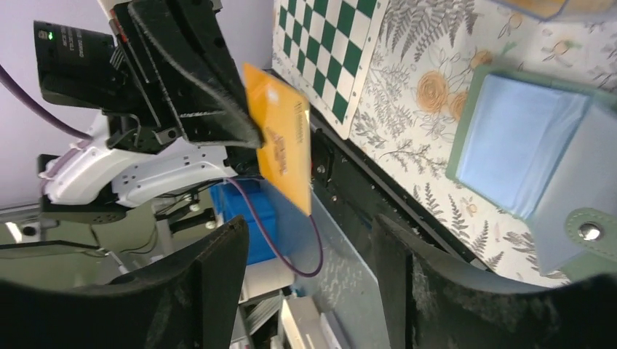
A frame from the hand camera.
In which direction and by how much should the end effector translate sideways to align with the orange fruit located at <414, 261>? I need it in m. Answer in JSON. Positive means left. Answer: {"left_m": null}
